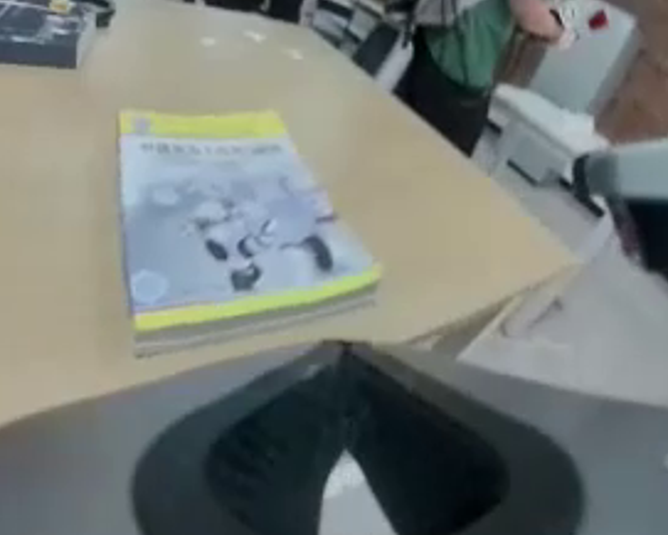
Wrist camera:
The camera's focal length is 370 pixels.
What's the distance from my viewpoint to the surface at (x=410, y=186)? 47.4 cm
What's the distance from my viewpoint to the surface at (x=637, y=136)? 235.0 cm
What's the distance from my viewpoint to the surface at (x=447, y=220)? 44.6 cm
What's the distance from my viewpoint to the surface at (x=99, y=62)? 42.6 cm
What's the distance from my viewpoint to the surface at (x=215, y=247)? 27.4 cm
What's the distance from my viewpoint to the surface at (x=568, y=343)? 152.6 cm
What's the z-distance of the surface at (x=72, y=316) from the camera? 21.3 cm
